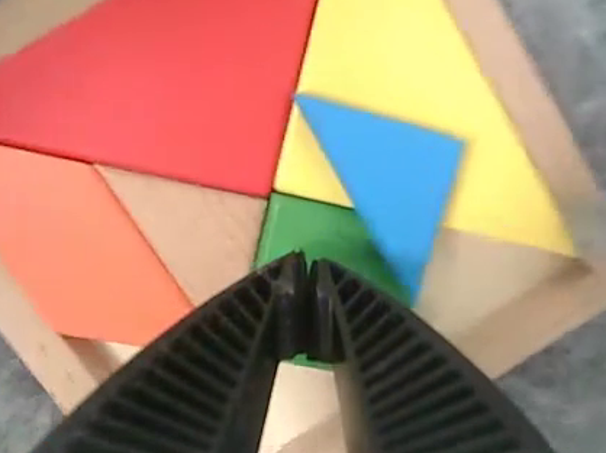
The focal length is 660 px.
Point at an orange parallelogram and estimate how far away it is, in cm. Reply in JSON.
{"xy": [51, 227], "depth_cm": 13.1}
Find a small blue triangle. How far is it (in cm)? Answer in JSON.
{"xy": [392, 177], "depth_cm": 13.8}
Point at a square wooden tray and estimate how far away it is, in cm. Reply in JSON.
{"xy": [508, 83], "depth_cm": 14.0}
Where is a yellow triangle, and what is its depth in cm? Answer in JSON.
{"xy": [384, 39], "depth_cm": 13.5}
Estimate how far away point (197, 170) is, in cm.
13.2
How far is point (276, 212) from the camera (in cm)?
13.5
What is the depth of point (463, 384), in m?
0.091
